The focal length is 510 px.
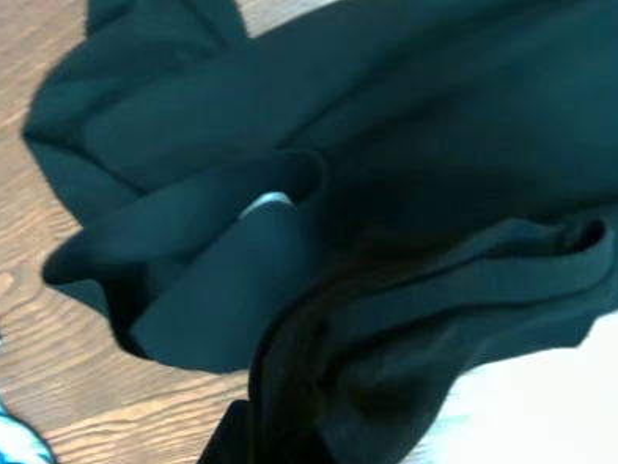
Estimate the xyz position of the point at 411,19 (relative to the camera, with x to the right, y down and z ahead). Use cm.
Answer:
(4.9, -10.4, 25.6)

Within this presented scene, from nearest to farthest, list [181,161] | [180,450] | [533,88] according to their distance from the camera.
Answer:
[533,88], [181,161], [180,450]

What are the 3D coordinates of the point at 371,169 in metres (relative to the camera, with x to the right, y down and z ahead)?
(0.033, -0.033, 0.273)

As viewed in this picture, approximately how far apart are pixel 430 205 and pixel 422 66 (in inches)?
2.73

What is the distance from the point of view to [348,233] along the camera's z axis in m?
0.282

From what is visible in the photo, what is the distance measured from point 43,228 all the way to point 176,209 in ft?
0.456

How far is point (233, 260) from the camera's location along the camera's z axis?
0.278 metres

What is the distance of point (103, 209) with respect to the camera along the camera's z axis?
0.298m

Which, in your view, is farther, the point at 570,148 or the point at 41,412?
the point at 41,412

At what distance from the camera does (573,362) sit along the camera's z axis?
0.291 m

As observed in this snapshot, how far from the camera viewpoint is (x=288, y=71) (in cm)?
26.5

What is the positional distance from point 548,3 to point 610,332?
0.173 meters

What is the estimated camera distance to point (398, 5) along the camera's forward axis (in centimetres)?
25.6

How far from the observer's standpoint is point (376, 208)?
0.277m

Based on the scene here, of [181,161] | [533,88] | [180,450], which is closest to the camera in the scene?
[533,88]

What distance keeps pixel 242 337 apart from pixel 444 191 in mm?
135

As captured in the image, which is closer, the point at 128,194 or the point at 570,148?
the point at 570,148

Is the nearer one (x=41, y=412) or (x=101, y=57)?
(x=101, y=57)

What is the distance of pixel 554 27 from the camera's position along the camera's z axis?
0.246 meters

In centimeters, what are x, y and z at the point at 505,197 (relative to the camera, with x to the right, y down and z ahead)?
(9.8, -1.7, 26.4)

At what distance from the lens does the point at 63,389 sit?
0.365 metres

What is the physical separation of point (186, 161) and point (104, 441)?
0.750 feet

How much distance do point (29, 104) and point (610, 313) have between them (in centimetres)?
37.4
